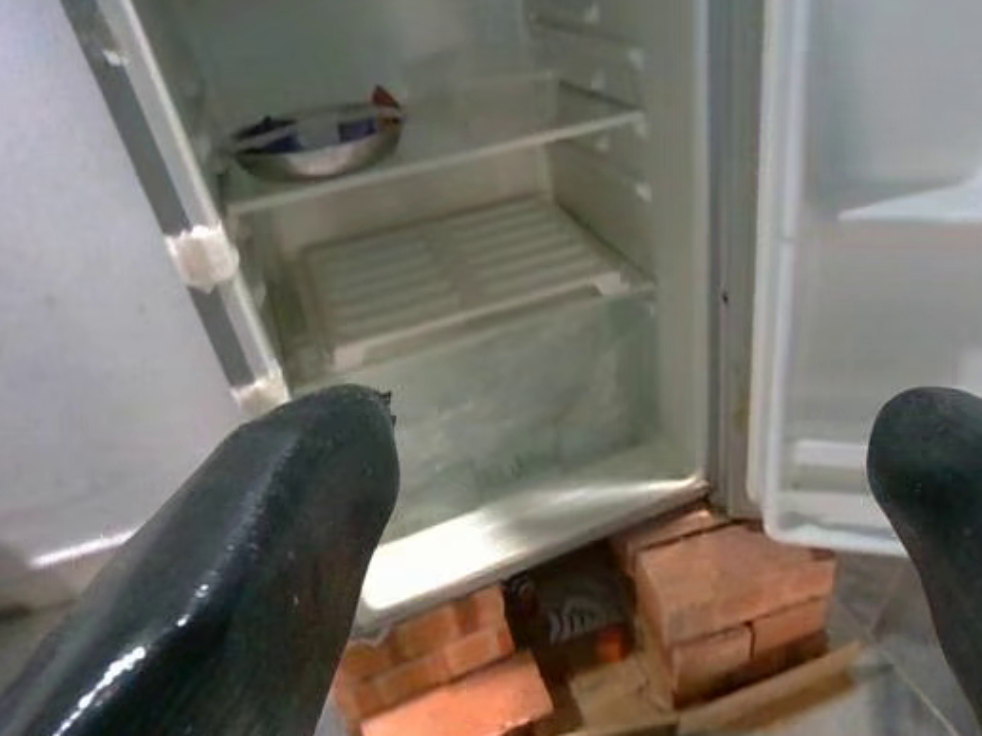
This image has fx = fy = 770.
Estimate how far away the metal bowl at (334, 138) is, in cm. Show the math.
True span ≈ 14.2 cm
Opposite edges: (237, 163), (402, 121)
Span in the image = √((402 - 237)² + (163 - 121)²) = 170 px
Distance = focal length × true span / span in the image = 770 × 14.2 / 170 = 64.3 cm
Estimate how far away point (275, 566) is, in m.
0.065
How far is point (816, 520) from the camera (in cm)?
73.9
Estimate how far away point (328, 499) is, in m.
0.075
